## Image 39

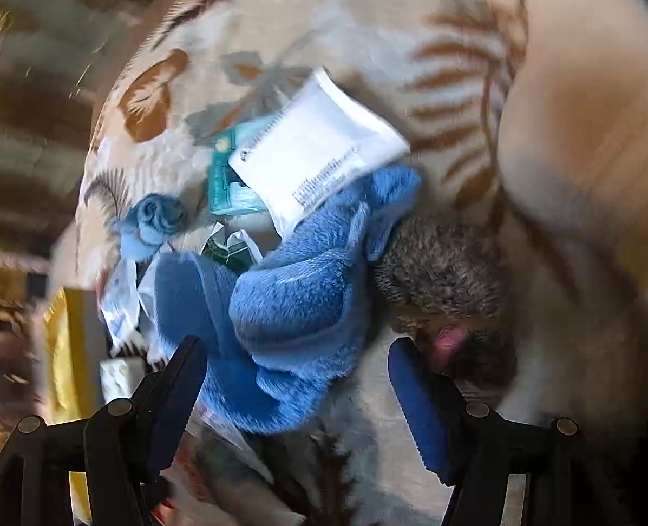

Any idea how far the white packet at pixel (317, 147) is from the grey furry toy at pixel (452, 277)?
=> 0.09 meters.
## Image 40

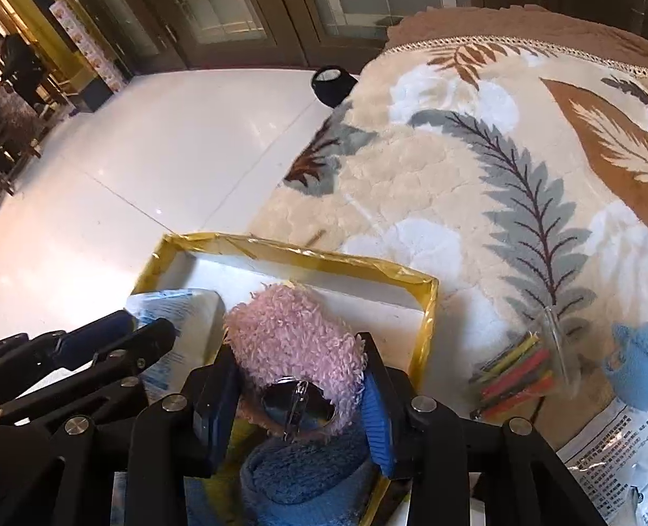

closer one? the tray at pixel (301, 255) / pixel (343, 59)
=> The tray at pixel (301, 255).
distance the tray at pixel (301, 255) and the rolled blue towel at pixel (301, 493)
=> 0.11 meters.
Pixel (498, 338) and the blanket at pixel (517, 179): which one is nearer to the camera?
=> Pixel (498, 338).
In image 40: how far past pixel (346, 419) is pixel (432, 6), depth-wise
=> 0.58 meters.
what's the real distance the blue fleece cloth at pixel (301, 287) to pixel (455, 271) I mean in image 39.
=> 0.05 meters.
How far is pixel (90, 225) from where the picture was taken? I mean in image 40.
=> 1.05 meters.
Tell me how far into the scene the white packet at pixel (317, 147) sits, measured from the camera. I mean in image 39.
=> 0.15 meters.
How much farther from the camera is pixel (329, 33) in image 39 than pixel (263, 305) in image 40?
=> 0.08 meters.
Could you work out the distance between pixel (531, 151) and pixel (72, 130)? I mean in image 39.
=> 1.52 meters.
